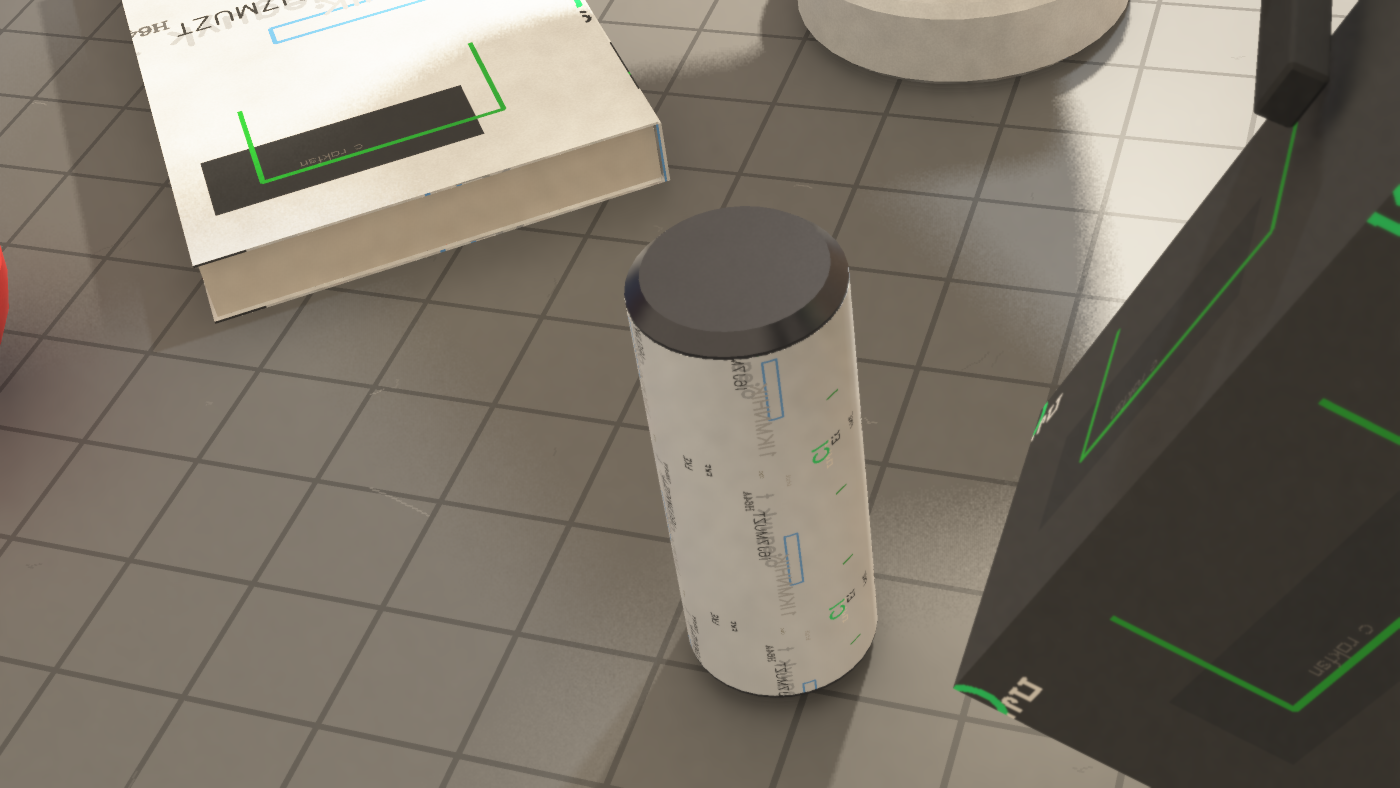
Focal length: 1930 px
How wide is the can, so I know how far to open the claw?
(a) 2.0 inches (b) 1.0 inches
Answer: a
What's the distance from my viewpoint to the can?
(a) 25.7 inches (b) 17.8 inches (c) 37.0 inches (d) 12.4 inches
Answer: b
